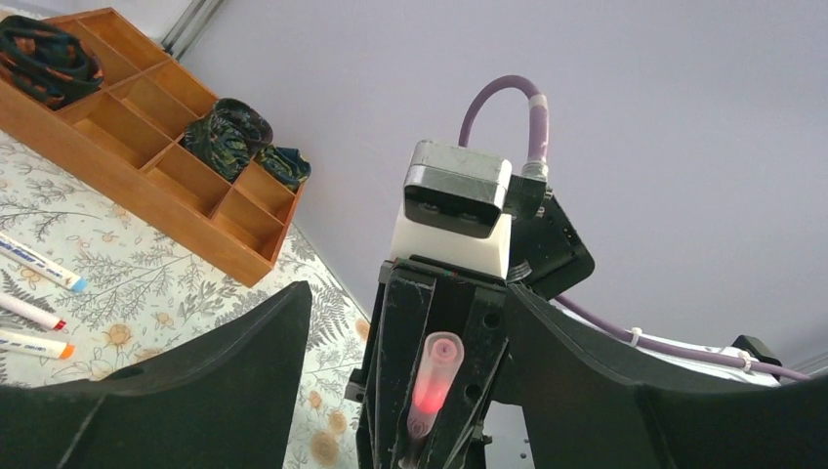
Operator: Do I correct left or right to get aligned with the white pen @ (16, 251)?
Robot: left
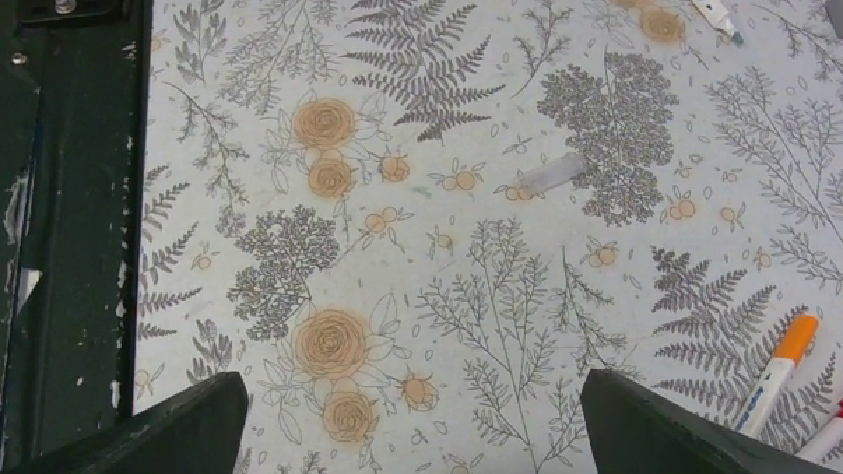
Operator: Do I correct left or right to get aligned with the orange pen cap @ (796, 341)?
Robot: right
